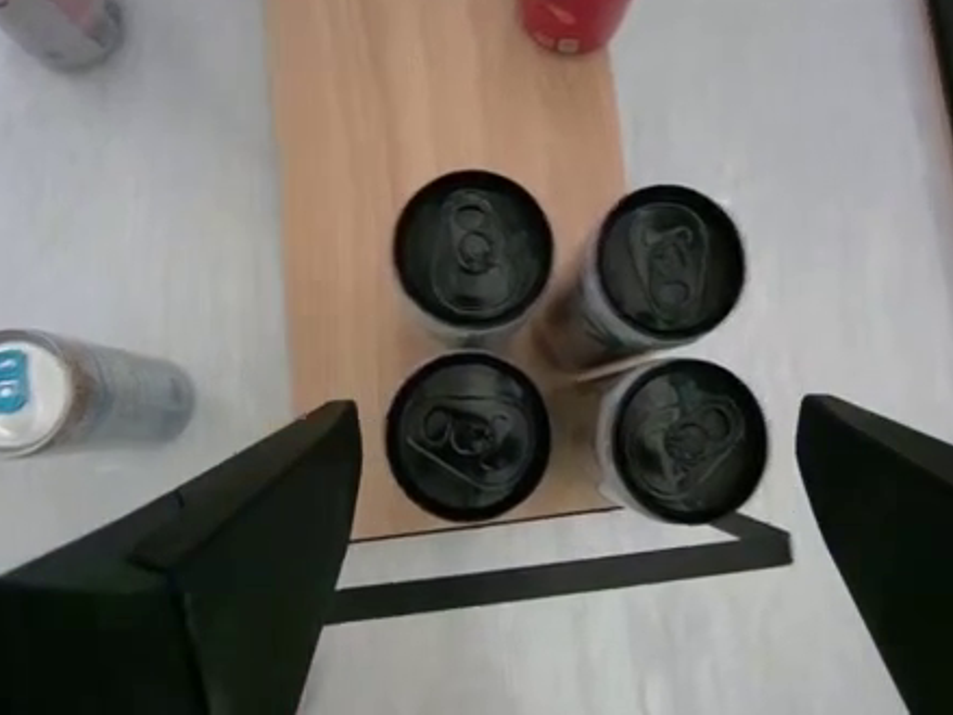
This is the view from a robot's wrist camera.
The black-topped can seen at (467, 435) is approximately 0.052 m in width.
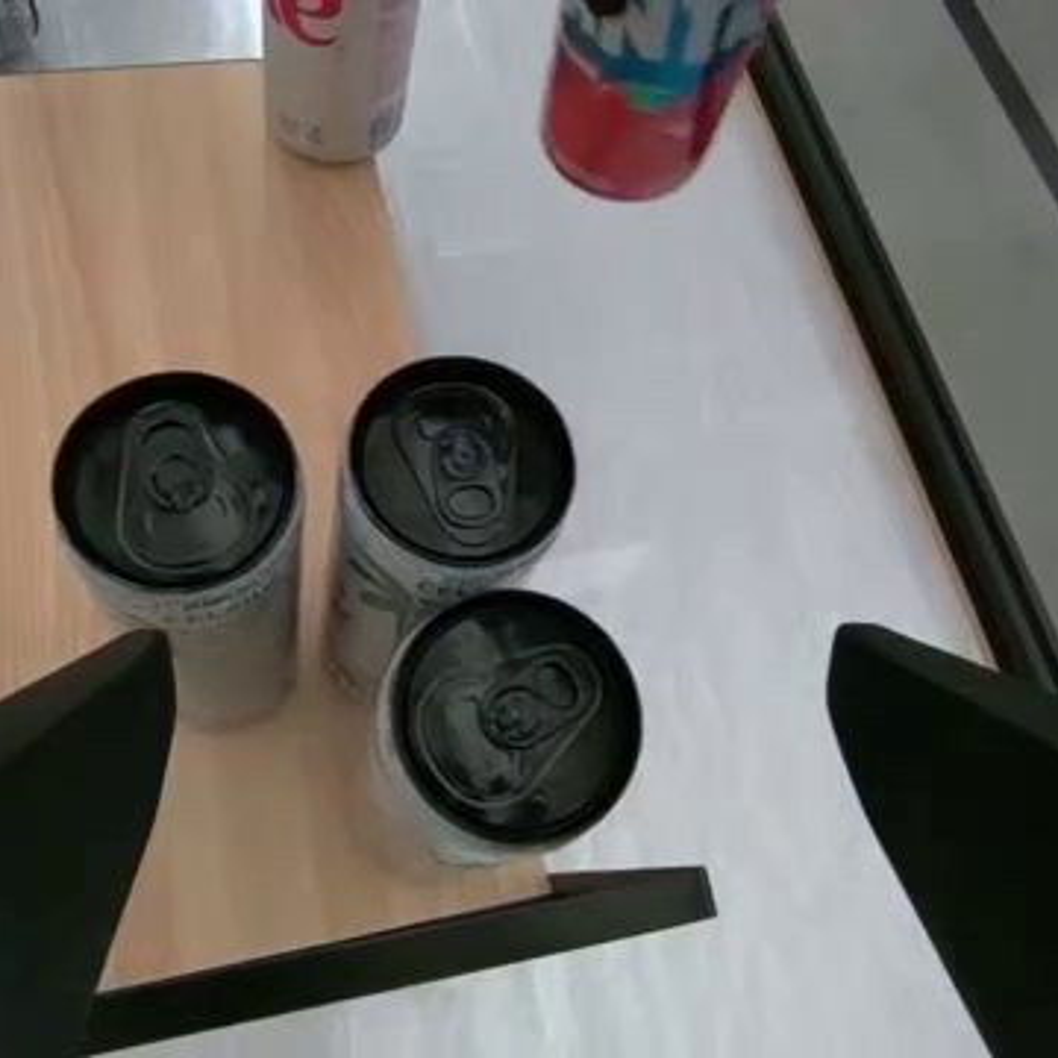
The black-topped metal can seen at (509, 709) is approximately 0.056 m in width.
